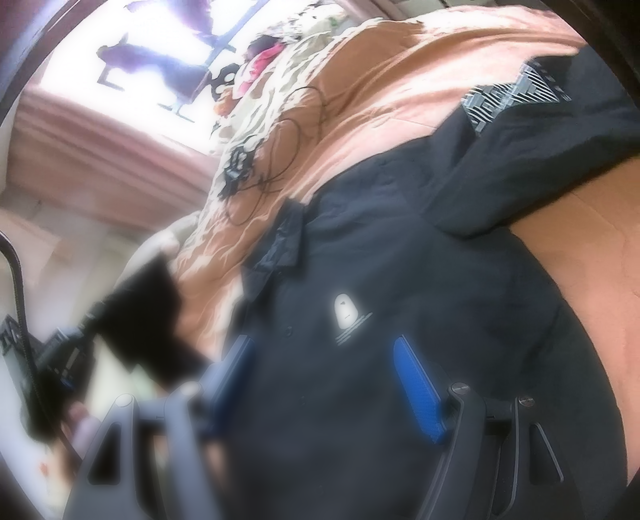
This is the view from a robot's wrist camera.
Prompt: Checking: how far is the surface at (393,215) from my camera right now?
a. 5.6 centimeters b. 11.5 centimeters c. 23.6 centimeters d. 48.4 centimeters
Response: c

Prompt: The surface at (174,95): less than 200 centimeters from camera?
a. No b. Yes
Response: b

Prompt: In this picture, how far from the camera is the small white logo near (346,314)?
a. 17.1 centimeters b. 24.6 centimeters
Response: b

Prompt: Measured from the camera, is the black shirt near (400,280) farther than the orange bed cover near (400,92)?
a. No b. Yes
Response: a

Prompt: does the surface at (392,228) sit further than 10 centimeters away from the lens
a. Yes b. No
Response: a

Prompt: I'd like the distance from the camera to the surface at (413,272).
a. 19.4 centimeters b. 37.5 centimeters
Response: a

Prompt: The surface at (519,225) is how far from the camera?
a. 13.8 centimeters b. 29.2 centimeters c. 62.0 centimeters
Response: a

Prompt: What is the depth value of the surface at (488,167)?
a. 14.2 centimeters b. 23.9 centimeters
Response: a

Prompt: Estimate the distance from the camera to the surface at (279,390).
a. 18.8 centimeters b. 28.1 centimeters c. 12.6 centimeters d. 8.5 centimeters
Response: b

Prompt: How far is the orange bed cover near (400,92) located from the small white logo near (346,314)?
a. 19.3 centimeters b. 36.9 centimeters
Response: b

